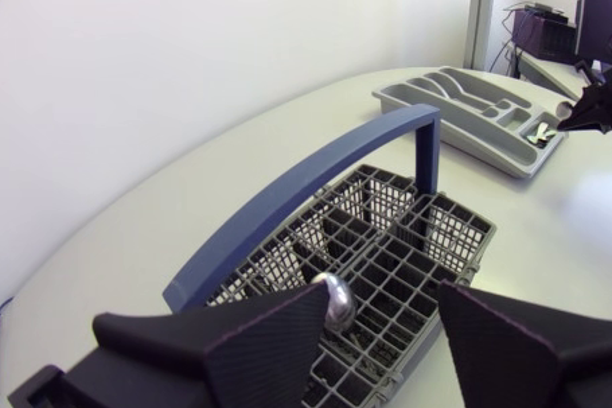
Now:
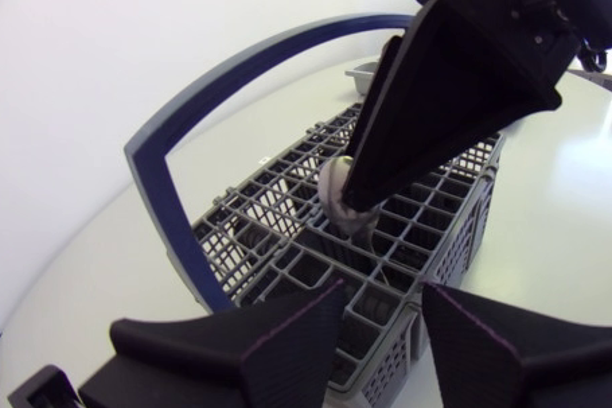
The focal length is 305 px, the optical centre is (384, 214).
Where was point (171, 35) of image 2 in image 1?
[202, 32]
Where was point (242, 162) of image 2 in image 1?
[260, 176]
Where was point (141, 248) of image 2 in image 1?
[157, 249]
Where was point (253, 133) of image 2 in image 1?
[274, 144]
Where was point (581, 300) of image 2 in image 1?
hidden
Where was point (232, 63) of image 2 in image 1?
[231, 232]
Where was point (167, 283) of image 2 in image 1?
hidden
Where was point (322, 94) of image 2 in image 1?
[347, 109]
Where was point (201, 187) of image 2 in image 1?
[217, 196]
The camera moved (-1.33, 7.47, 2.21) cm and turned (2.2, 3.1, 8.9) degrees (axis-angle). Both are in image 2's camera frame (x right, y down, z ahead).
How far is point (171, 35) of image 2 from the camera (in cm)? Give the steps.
Match in image 1: (202, 32)
Lens distortion: too large to triangulate
Estimated depth ≈ 43.1 cm
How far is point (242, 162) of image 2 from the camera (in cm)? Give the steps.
Match in image 1: (260, 176)
Lens distortion: too large to triangulate
Estimated depth ≈ 45.3 cm
